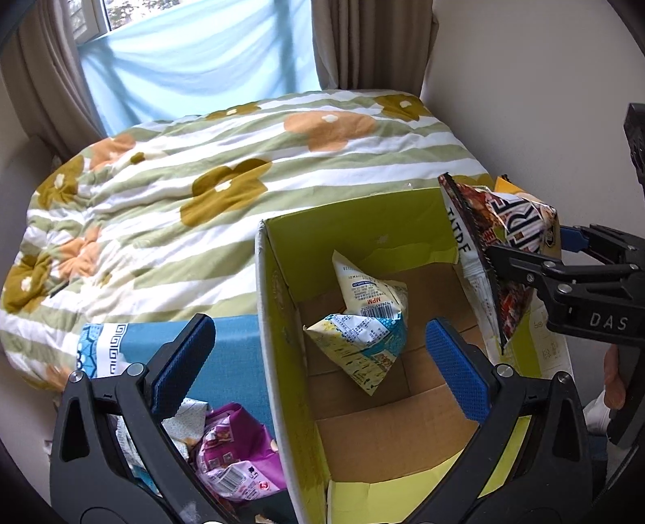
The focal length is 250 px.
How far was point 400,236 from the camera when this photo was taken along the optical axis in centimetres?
25.9

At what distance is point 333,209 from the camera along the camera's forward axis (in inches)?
8.30

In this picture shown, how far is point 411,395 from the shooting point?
0.773ft

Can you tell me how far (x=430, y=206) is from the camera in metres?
0.234

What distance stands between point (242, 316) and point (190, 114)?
1219 mm

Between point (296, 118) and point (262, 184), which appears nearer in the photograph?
point (262, 184)

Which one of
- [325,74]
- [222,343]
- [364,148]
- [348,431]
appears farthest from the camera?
[325,74]

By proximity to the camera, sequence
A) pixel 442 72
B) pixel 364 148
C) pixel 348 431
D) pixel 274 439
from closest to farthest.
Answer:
1. pixel 274 439
2. pixel 348 431
3. pixel 364 148
4. pixel 442 72

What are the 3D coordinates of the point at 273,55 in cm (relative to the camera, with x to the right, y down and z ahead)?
(-23.4, -98.2, 87.6)

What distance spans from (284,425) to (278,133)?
0.758m

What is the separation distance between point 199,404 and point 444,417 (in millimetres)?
249

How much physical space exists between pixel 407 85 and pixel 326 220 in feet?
3.908

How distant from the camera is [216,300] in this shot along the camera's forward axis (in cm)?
47.6

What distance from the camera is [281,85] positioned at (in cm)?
102.3

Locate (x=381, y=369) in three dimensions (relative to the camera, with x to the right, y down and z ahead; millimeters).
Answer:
(56, 104, 220)

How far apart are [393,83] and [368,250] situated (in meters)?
1.166

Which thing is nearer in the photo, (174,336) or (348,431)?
(348,431)

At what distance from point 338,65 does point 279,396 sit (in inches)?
47.35

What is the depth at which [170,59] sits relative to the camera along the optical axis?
718mm

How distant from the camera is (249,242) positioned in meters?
0.527

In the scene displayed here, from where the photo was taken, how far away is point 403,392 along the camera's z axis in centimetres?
23.8

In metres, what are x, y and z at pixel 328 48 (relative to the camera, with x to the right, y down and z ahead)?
(0.028, -0.897, 0.770)

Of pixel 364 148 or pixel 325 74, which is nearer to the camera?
pixel 364 148
